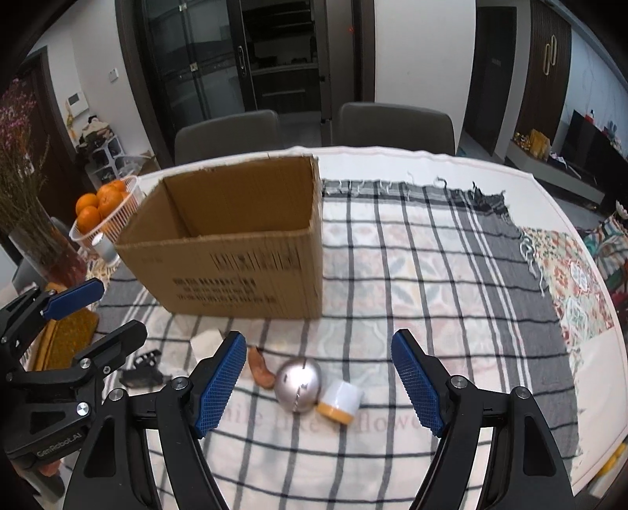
Prompt: For this image, determine the depth of point [149, 132]. Use inches. Just the number.
Response: 48.4

Prompt: how far apart point [141, 215] and point [149, 132]
Use inches. Just the number.
Response: 66.2

Prompt: Estimate the camera's range to point [141, 380]. Use inches. Just the number.
Response: 9.2

Prompt: How far is point [372, 242] from me, looking through this camera? Use inches. Just the number.
Response: 15.0

Prompt: Range to point [302, 257]? Use inches. Just the number.
Response: 8.0

Prompt: Depth estimate for point [232, 101], please. Use inches. Just the number.
Response: 48.4

Prompt: Depth of point [141, 215] from the viewer? Use inches. Just the number.
Response: 9.8

Prompt: From this vantage point, how far off is point [491, 320]? Use inches. Just the number.
Response: 11.0

